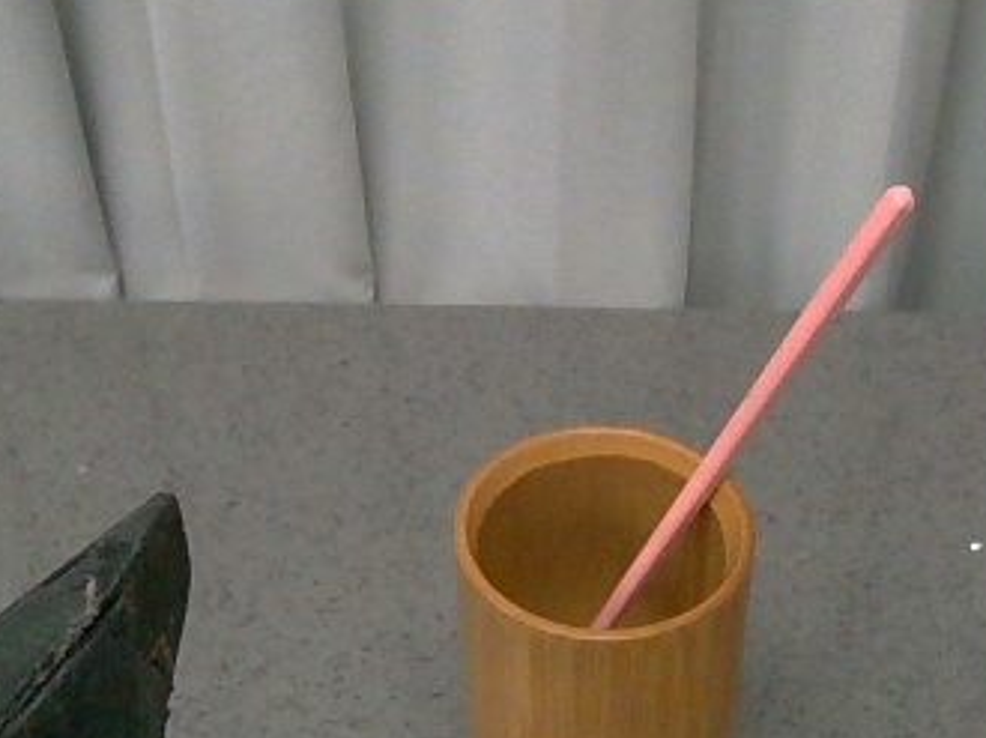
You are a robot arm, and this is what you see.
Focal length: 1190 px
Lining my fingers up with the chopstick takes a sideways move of 4.5 centimetres to the right.
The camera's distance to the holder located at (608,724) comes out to 30.3 centimetres.
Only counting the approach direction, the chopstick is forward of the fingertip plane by 17.9 centimetres.
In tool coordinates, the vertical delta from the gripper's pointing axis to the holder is 18.5 centimetres down.
